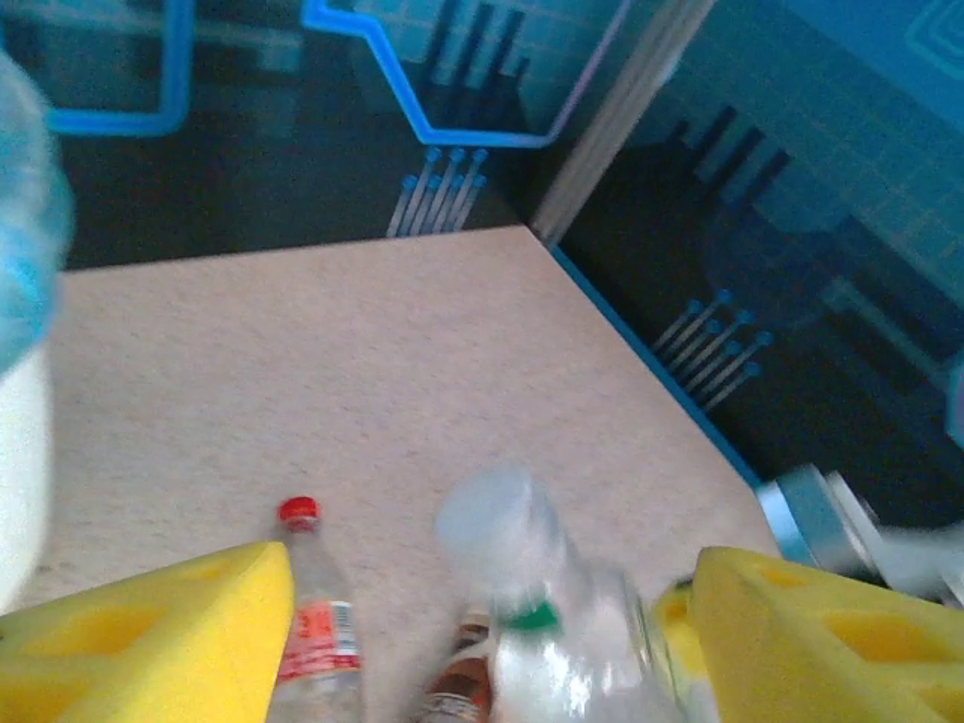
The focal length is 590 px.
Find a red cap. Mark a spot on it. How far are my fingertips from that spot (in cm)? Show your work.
Where the fingertips would meet: pixel (489, 576), depth ≈ 9.3 cm
Red cap: pixel (295, 508), depth ≈ 43.0 cm
Forward = object depth − fingertip depth = 43.0 − 9.3 = 33.7 cm
Right of the fingertips ≈ -13.8 cm
Down from the fingertips ≈ 7.4 cm
Total distance = √(forward² + right² + down²) = √(33.7² + (-13.8)² + 7.4²) = 37.2 cm
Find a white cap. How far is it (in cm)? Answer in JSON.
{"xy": [503, 541], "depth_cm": 18.6}
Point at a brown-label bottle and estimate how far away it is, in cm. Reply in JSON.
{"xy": [460, 696], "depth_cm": 38.5}
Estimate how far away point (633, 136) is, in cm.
79.0
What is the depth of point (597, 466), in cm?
64.7
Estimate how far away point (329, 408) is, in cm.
54.9
